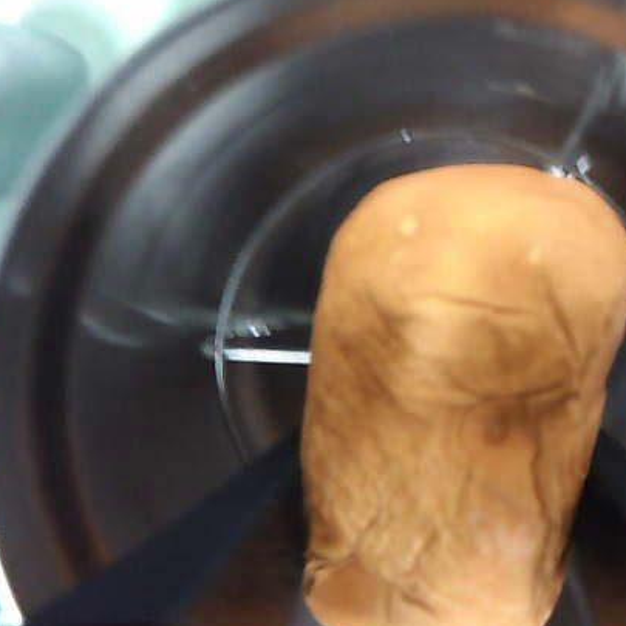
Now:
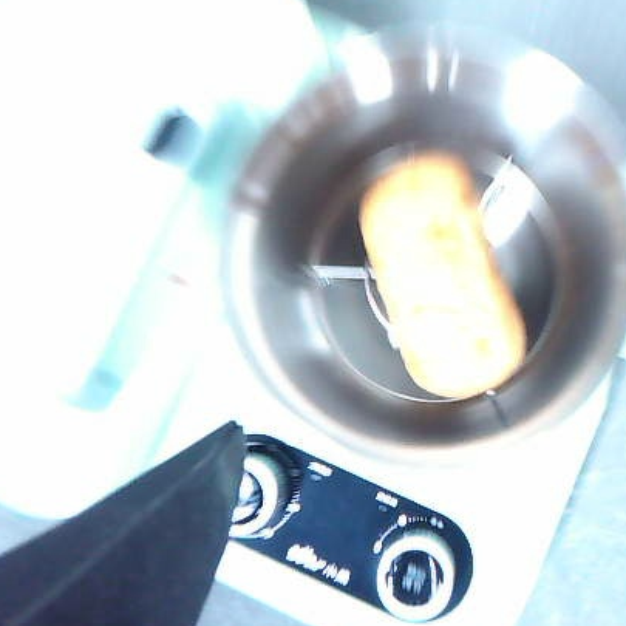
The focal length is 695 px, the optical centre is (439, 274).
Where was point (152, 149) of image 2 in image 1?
out of view
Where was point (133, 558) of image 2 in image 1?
on the gripper
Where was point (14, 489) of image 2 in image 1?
out of view
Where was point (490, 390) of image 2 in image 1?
out of view
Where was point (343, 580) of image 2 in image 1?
out of view
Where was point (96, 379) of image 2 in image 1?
out of view
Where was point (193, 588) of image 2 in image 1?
on the gripper
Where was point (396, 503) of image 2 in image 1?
out of view
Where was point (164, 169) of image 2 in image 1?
out of view
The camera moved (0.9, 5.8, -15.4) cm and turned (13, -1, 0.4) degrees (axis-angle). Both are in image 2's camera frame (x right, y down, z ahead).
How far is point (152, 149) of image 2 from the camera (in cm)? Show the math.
In image 1: out of view, so can't triangulate
Estimated depth ≈ 27.3 cm
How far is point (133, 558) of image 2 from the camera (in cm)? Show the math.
In image 1: it moves with the camera, so can't triangulate
Estimated depth ≈ 8.6 cm
